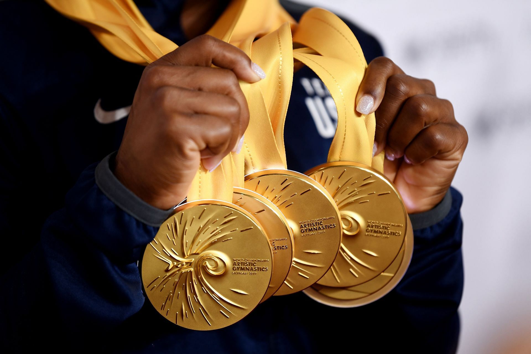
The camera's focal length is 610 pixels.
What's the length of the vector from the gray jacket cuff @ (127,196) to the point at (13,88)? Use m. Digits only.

0.195

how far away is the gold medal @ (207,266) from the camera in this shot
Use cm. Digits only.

37.0

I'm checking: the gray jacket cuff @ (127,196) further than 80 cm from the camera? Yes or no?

No

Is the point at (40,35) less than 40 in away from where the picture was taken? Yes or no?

Yes

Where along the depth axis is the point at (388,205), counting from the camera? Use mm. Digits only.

410

